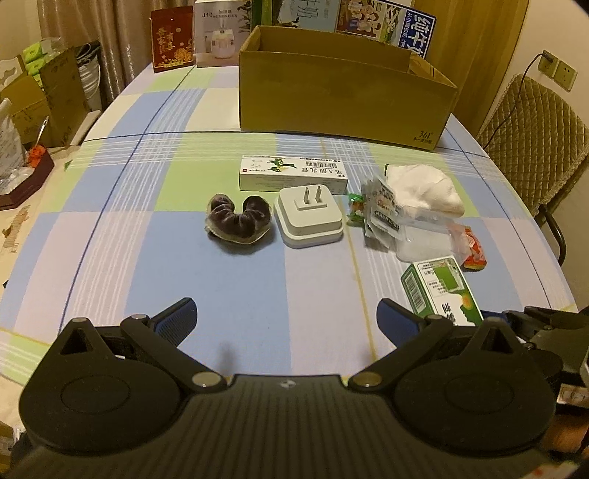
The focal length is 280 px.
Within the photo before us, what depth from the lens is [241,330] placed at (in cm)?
21.2

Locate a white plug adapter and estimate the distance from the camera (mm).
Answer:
(308, 217), 261 mm

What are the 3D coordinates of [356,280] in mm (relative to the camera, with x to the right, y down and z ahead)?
(66, 45, 253)

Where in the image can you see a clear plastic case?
[423, 240]

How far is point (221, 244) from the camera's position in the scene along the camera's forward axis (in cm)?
26.5

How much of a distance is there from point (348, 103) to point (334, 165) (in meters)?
0.116

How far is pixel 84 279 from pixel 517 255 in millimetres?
537

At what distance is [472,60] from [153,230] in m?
1.080

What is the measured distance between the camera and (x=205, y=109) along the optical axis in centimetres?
43.6

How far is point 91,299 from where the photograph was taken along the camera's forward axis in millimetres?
207

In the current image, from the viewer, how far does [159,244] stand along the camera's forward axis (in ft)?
0.844

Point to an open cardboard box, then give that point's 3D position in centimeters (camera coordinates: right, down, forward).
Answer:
(342, 96), at (7.9, -19.3, 34.9)

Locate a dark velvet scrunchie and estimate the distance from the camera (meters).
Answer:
(239,221), 0.241 meters

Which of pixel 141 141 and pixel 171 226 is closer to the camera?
pixel 171 226

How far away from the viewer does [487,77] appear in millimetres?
711

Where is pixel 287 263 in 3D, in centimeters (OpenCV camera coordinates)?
(0.0, 2.9, 25.9)

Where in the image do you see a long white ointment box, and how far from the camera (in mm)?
[293,175], 302 mm

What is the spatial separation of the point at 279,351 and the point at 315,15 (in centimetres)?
67.3

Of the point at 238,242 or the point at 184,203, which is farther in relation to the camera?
the point at 184,203

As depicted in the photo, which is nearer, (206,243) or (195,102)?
(206,243)

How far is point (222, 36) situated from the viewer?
51.1 centimetres

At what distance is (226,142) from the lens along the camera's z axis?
37.8cm

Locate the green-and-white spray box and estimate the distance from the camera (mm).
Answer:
(442, 295), 211 mm
